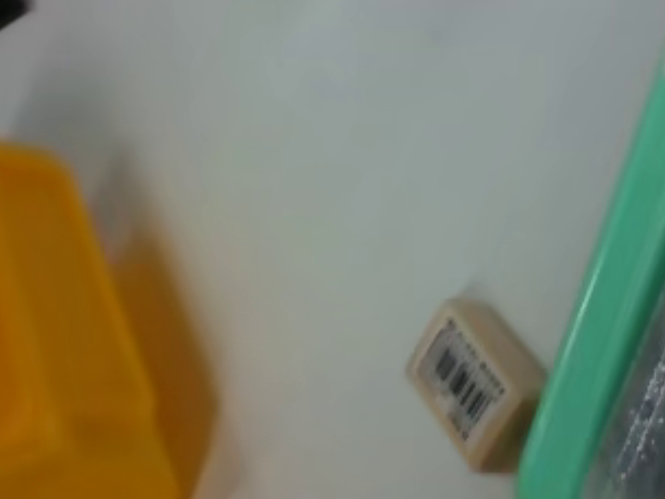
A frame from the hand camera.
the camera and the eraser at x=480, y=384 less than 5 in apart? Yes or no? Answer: No
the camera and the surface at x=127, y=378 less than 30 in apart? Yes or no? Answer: Yes
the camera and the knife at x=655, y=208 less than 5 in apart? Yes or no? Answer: No
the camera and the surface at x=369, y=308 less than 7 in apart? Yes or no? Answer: No
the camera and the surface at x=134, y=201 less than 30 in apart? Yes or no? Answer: Yes
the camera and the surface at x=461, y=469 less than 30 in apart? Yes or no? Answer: Yes
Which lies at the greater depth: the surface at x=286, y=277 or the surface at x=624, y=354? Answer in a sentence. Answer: Of the surface at x=286, y=277 and the surface at x=624, y=354, the one sitting further away is the surface at x=286, y=277.
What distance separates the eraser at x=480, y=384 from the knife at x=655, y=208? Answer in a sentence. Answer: The distance of the eraser at x=480, y=384 from the knife at x=655, y=208 is about 2.1 in.
